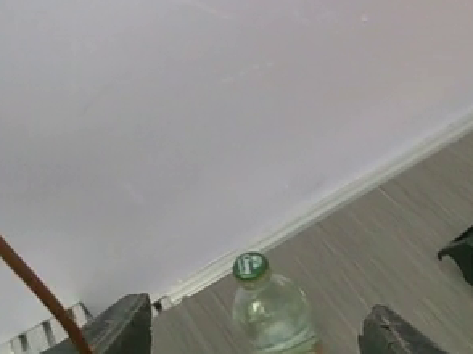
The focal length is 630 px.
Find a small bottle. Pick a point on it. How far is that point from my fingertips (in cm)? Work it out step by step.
Where the fingertips would meet: at (252, 316), depth ~ 14.9 cm
Small bottle: at (271, 306), depth ~ 49.2 cm
Ahead = object depth - fingertip depth = 49.2 - 14.9 = 34.3 cm
Right of the fingertips ~ 0.8 cm
Down from the fingertips ~ 3.3 cm
Straight-line distance = sqrt(ahead**2 + right**2 + down**2) = sqrt(34.3**2 + 0.8**2 + 3.3**2) = 34.5 cm
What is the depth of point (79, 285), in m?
0.72
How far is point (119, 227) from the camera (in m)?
0.69
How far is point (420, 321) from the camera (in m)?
0.59
